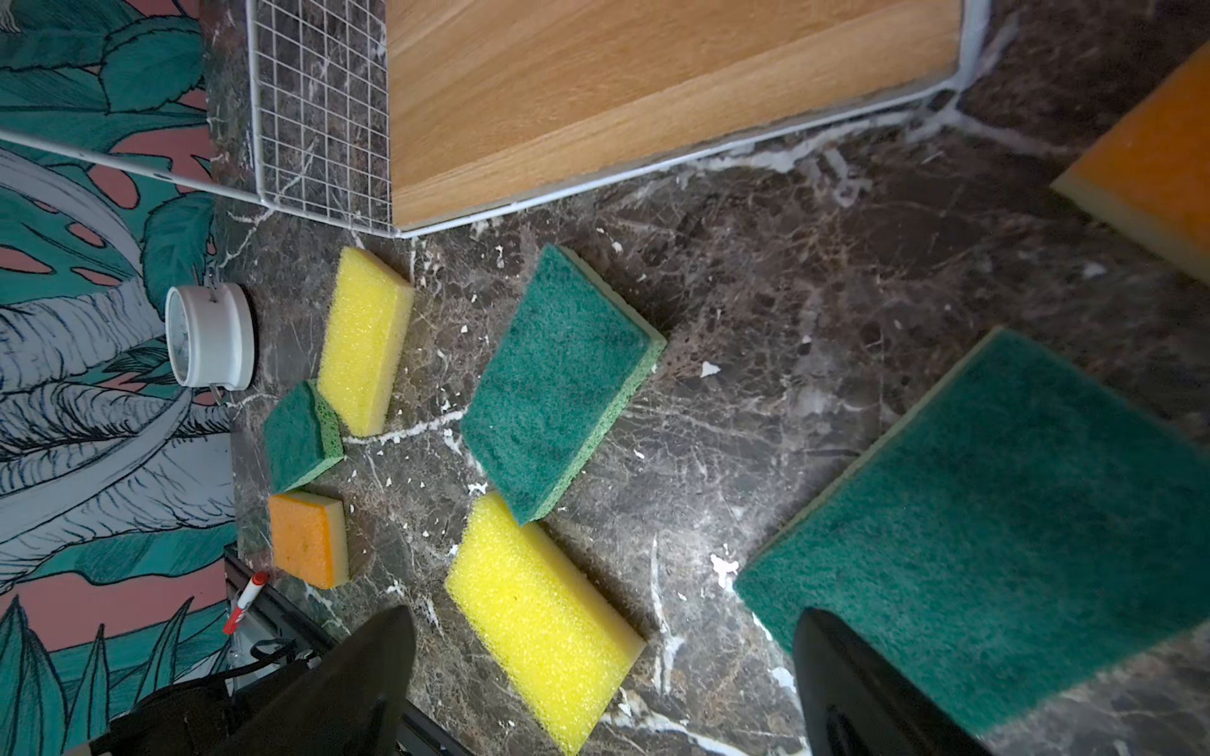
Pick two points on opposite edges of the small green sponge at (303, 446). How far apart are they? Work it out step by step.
Actual size ~ 7.9 cm
Endpoints: (294, 388), (309, 481)
Size in pixels = sqrt((309 - 294)**2 + (481 - 388)**2) = 94 px
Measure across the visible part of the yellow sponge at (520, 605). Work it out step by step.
Actual size ~ 11.3 cm
Endpoints: (462, 541), (608, 702)
Size in pixels = sqrt((608 - 462)**2 + (702 - 541)**2) = 217 px
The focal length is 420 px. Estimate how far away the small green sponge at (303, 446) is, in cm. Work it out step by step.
Distance from the camera = focal length * actual size / size in pixels = 420 * 7.9 / 94 = 35.3 cm
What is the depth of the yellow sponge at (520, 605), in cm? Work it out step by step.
Distance from the camera = focal length * actual size / size in pixels = 420 * 11.3 / 217 = 21.9 cm
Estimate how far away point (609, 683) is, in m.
0.20
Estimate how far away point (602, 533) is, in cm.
22.1
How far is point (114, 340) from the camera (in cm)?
50.5
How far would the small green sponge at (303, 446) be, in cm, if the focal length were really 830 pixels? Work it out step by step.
Distance from the camera = focal length * actual size / size in pixels = 830 * 7.9 / 94 = 69.8 cm
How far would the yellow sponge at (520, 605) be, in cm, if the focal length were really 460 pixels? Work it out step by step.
Distance from the camera = focal length * actual size / size in pixels = 460 * 11.3 / 217 = 24.0 cm
